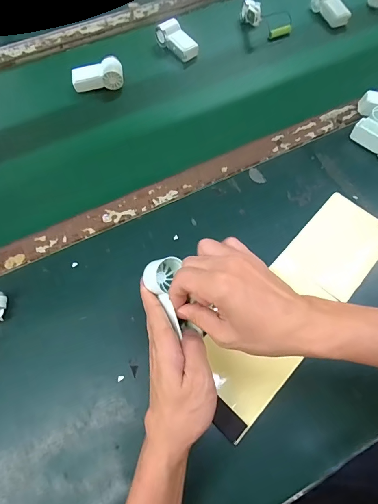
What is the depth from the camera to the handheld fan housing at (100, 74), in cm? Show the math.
Opposite edges: (71, 74), (123, 74)
Real size parallel to the image plane ≈ 9.8 cm
Size in pixels = 123 - 71 = 52 px
Focal length ≈ 330 px
Depth = focal length × real size / size in pixels = 330 × 9.8 / 52 = 62.2 cm
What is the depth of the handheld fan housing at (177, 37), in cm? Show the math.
Opposite edges: (160, 23), (191, 60)
Real size parallel to the image plane ≈ 9.7 cm
Size in pixels = √((191 - 160)² + (60 - 23)²) = 48 px
Depth = focal length × real size / size in pixels = 330 × 9.7 / 48 = 66.7 cm
